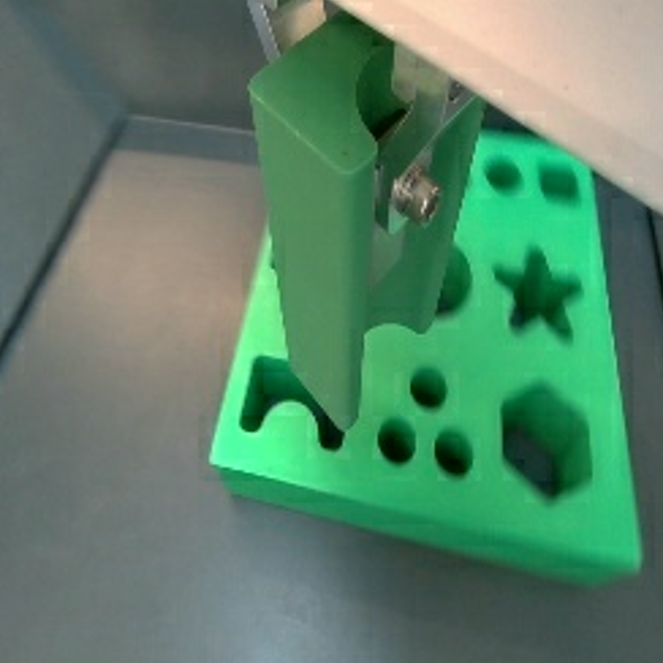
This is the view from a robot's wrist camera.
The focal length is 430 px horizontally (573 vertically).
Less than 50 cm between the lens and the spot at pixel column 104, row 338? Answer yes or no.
Yes
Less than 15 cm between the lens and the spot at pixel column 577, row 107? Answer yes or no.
Yes
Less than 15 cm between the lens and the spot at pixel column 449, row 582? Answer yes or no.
No
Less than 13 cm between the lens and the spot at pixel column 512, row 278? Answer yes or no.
No
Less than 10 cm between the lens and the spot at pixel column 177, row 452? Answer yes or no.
No
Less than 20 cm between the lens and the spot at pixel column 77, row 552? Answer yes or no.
No
